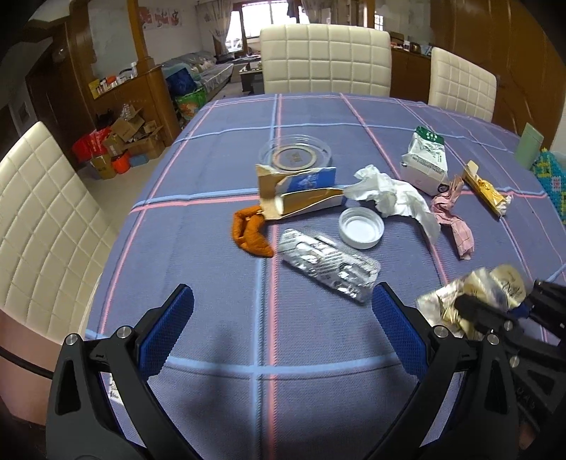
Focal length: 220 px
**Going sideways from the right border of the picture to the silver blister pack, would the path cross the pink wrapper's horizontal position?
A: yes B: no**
A

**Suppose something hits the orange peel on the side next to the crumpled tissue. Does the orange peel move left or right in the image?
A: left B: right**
A

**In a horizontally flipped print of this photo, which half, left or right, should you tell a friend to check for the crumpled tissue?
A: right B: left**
B

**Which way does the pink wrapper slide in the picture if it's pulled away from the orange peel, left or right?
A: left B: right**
B

